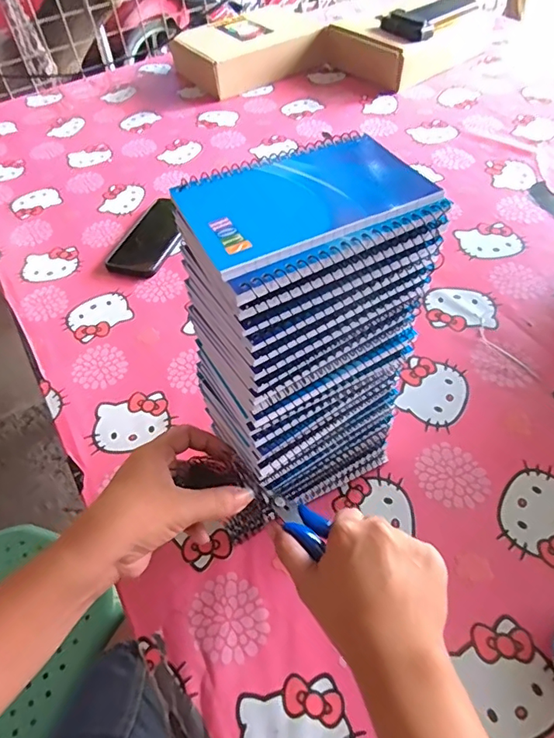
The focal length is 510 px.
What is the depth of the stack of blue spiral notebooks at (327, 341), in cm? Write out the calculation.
Opposite edges: (309, 148), (309, 501)
Actual span ≈ 26.9 cm
Span in the image = 501 − 148 = 353 px
Distance from the camera = focal length × actual span ÷ span in the image = 510 × 26.9 ÷ 353 = 38.9 cm
